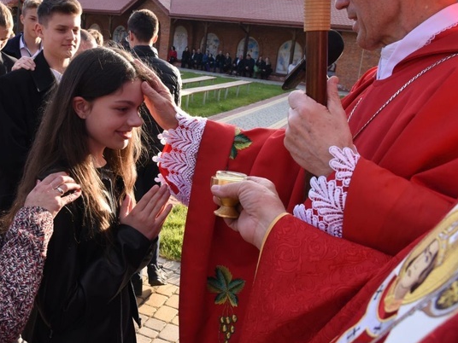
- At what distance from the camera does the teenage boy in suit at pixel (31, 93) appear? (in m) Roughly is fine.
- ~3.1 m
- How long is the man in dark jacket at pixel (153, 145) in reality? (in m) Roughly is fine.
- ~1.5 m
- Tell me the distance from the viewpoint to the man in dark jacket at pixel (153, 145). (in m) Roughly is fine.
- ~3.3 m
